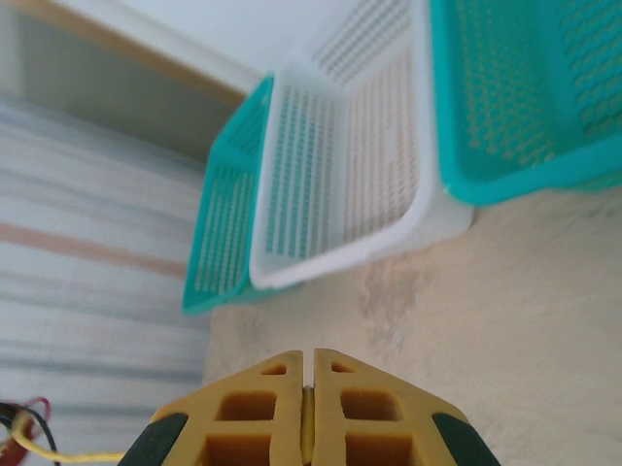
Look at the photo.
Say the depth of point (18, 256).
Point (18, 256) sits about 0.713 metres away.

distance from camera to point (31, 366)?
Point (31, 366) sits about 0.680 metres away.

Which object, point (367, 165) or point (70, 335), has more distance to the camera?
Point (70, 335) is farther.

